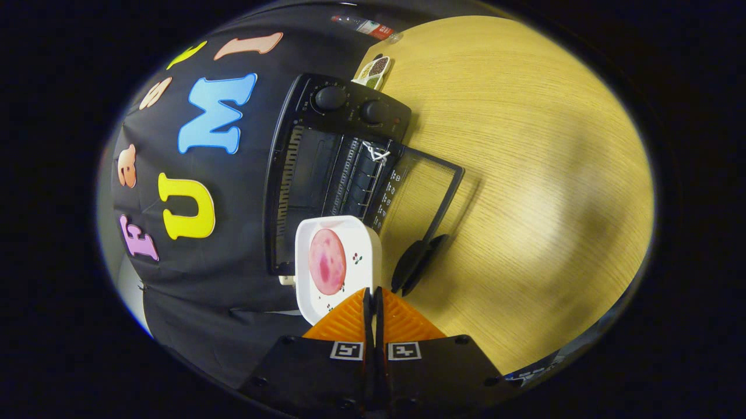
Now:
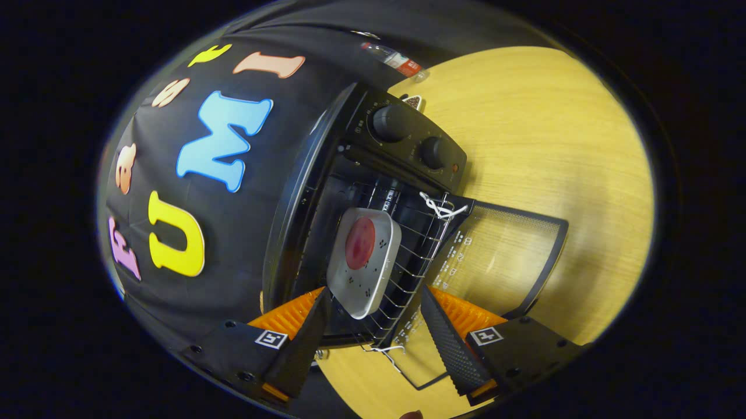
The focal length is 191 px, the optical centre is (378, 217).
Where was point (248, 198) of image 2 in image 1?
[246, 156]
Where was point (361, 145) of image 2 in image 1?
[308, 119]
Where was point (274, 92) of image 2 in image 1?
[256, 66]
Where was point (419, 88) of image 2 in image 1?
[392, 49]
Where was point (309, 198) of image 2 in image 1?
[278, 157]
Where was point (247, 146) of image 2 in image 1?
[239, 114]
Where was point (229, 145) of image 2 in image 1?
[223, 117]
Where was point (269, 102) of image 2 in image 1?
[253, 76]
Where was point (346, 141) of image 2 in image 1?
[298, 116]
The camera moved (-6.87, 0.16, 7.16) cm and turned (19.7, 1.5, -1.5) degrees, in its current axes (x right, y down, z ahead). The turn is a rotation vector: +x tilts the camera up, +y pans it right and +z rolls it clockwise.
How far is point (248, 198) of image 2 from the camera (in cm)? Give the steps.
In image 1: (246, 156)
Lens distortion: too large to triangulate
Estimated depth ≈ 50.0 cm
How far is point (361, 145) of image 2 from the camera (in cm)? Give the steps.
In image 1: (308, 119)
Lens distortion: too large to triangulate
Estimated depth ≈ 14.3 cm
